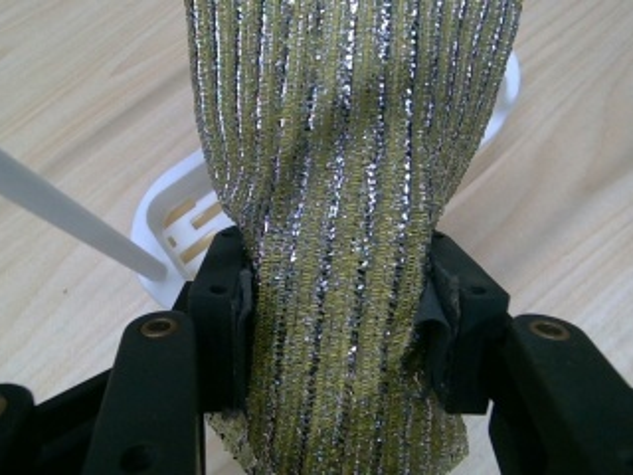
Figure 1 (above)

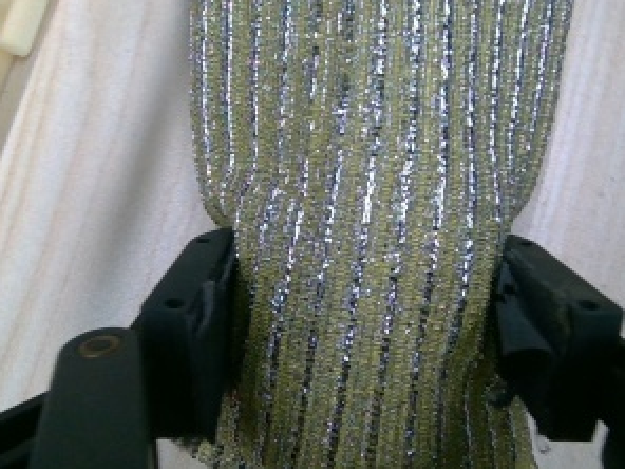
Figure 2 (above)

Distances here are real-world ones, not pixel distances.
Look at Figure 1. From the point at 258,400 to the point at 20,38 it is 246 mm.
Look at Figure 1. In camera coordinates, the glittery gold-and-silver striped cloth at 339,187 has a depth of 77 mm.
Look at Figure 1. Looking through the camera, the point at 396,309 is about 80 mm away.
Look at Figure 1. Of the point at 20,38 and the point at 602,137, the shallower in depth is the point at 602,137.
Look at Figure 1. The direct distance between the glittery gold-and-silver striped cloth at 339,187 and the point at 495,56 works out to 38 mm.
